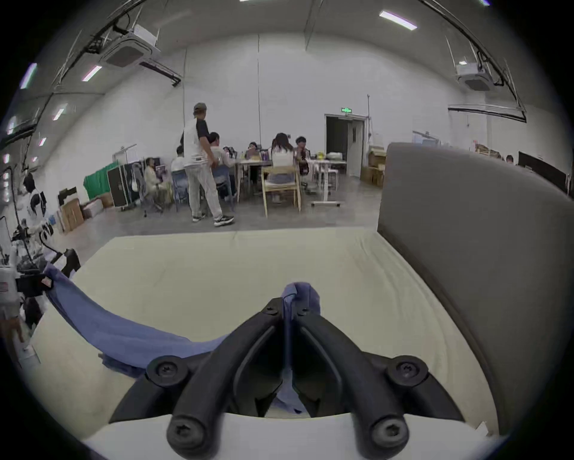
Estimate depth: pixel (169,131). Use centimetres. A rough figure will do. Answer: 434 centimetres
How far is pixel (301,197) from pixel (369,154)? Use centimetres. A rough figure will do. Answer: 348 centimetres
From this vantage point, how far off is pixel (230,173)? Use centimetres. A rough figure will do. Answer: 269 centimetres
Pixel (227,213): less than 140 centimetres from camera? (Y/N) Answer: N
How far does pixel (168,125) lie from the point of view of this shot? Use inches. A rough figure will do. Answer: 167 inches
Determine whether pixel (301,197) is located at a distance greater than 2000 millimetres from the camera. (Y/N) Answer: Y
